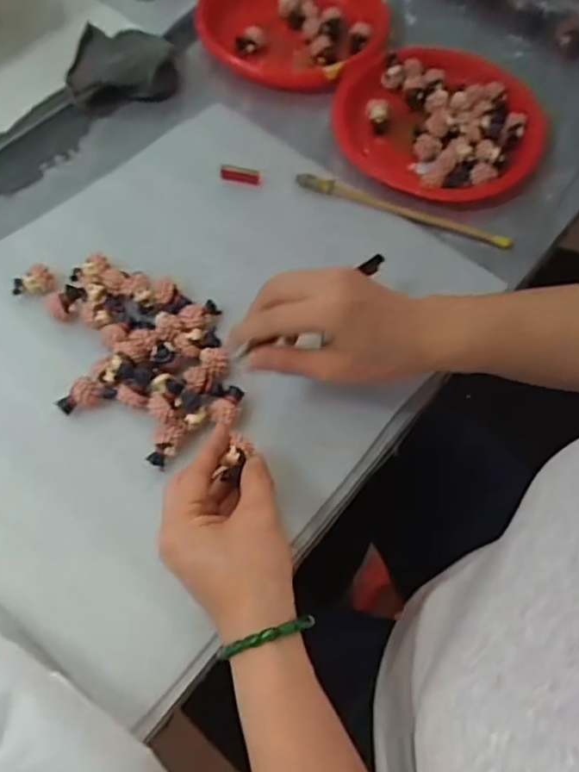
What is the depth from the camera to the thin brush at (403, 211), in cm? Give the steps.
Opposite edges: (295, 176), (512, 243)
Real span across the line of sight ≈ 18.6 cm
Span in the image = sqrt((512 - 295)^2 + (243 - 176)^2) = 227 px
Focal length ≈ 640 px
Distance = focal length * real span / span in the image = 640 * 18.6 / 227 = 52.4 cm
